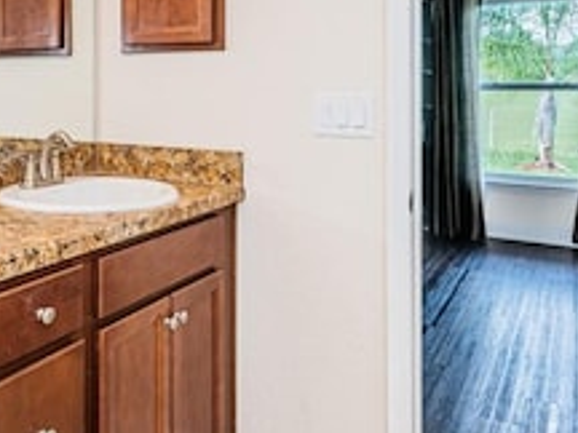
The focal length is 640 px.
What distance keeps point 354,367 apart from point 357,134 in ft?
2.06

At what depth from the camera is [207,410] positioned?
1848mm

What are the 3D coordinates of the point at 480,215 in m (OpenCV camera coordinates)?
(1.37, -0.07, 5.35)

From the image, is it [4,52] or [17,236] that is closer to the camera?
[17,236]

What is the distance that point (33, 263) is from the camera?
3.78 feet

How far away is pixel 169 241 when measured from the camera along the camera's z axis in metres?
1.59

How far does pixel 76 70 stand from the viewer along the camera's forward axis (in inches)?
78.0

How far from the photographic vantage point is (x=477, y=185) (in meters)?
5.31

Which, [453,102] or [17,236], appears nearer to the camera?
[17,236]

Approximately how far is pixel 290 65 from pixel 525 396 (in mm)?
1754

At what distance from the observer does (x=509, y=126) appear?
5.29m

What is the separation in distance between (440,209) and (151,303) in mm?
4147

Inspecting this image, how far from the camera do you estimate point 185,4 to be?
72.8 inches

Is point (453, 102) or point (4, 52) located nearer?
point (4, 52)

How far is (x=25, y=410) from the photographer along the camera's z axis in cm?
119

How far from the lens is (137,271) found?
147 centimetres

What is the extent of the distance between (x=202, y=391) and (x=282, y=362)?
27 centimetres

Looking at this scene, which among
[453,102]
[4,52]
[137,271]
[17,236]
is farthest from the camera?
[453,102]

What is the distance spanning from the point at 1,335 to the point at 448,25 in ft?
15.1

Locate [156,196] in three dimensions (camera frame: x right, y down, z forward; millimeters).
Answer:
(-380, -62, 1755)

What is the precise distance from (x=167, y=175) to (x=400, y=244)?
72cm

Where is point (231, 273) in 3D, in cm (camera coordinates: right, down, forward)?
(-19, 15, 194)

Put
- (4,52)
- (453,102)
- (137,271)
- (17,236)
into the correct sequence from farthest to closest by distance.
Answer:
(453,102) > (4,52) > (137,271) > (17,236)
